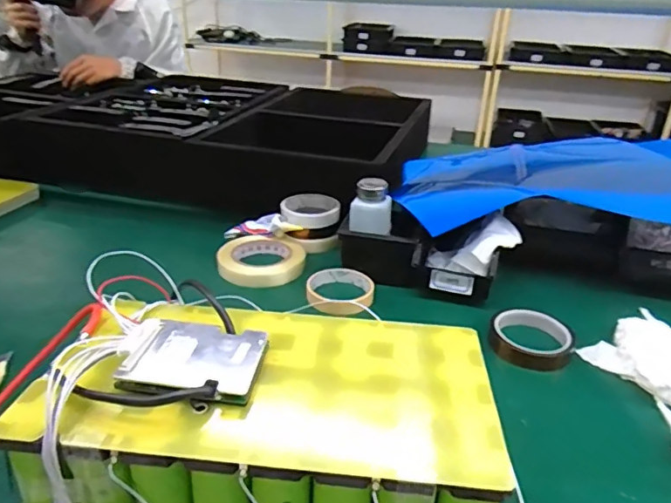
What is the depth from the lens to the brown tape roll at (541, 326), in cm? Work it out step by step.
Edges: (488, 339), (574, 339)
Actual size across the view ≈ 9.8 cm
Size in pixels = 574 - 488 = 86 px
Focal length ≈ 520 px
Depth = focal length × actual size / size in pixels = 520 × 9.8 / 86 = 59.3 cm
